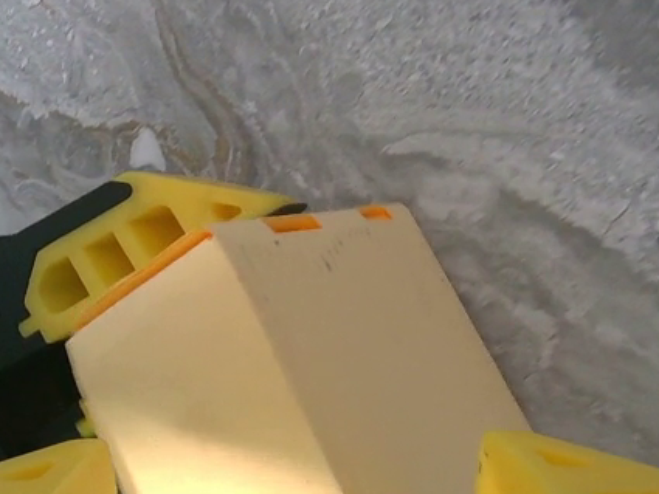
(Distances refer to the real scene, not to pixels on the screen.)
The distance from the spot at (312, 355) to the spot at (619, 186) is 10.2 cm.
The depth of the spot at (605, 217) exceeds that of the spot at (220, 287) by 6.3 cm.
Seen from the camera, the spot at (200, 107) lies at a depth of 23.2 cm.
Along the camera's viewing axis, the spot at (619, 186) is 16.3 cm out.
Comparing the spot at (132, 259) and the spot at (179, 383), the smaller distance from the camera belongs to the spot at (179, 383).
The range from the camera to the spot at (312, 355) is 10.8 cm.
